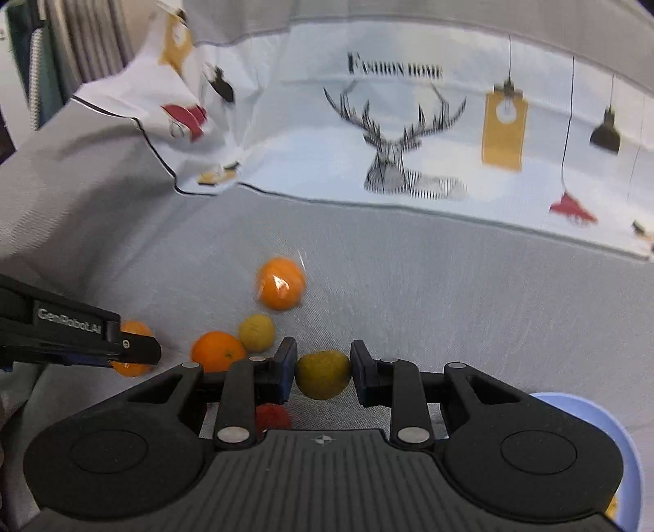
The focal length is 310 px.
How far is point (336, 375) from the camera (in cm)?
12.2
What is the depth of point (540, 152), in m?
0.320
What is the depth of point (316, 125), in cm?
41.0
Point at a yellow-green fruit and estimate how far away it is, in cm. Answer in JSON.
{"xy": [322, 375], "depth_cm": 12.1}
